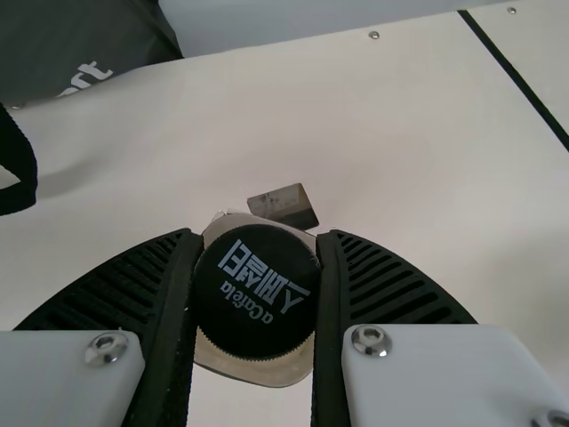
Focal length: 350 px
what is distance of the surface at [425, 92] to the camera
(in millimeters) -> Approximately 445 mm.
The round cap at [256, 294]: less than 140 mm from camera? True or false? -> True.
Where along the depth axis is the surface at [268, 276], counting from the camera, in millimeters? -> Approximately 100 mm.
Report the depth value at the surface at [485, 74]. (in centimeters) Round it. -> Approximately 47 cm.
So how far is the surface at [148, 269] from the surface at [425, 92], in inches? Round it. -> Approximately 17 in.
